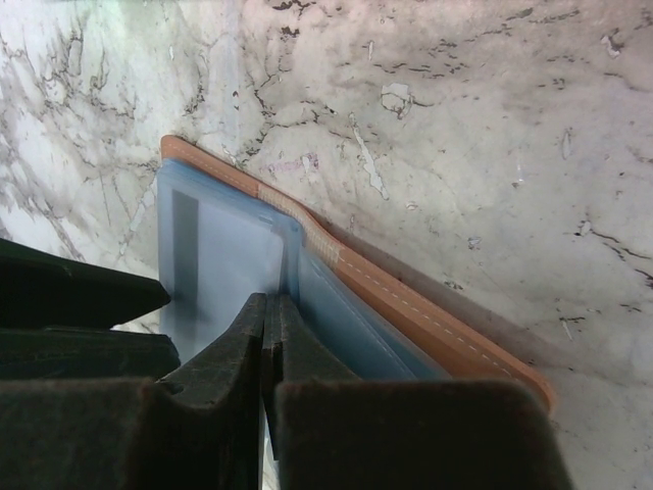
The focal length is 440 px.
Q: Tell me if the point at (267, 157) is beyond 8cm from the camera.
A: Yes.
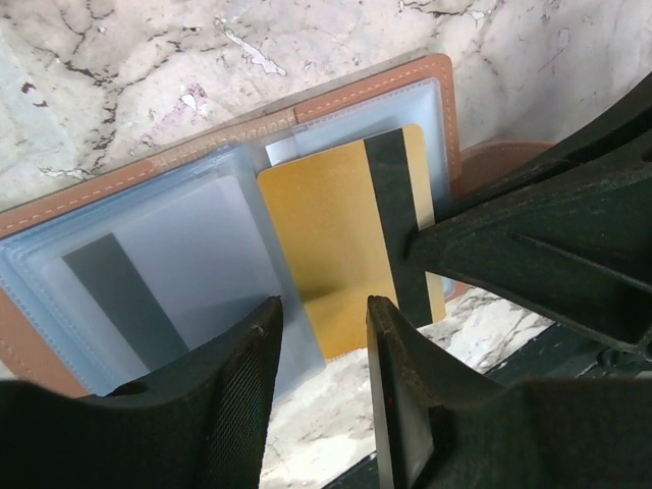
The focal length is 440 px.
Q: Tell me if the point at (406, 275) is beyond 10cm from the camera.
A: Yes.
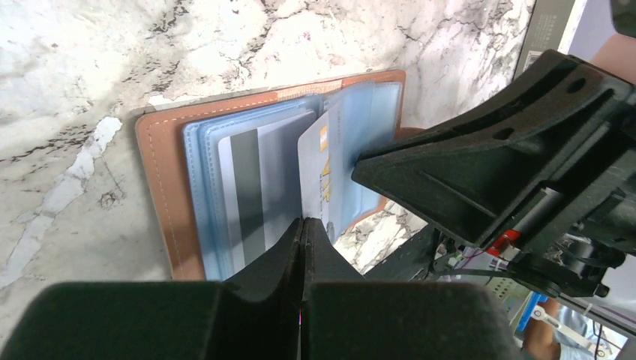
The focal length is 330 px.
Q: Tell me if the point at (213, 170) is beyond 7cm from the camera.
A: Yes.
